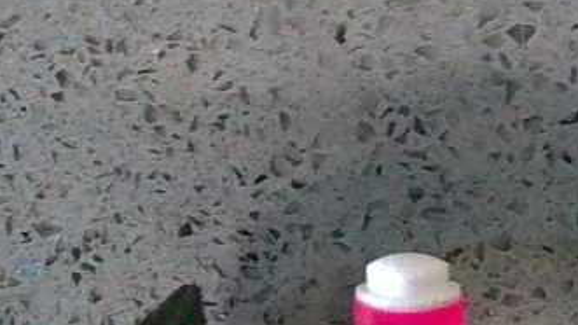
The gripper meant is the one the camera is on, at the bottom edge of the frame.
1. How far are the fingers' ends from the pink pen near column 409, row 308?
0.9 cm
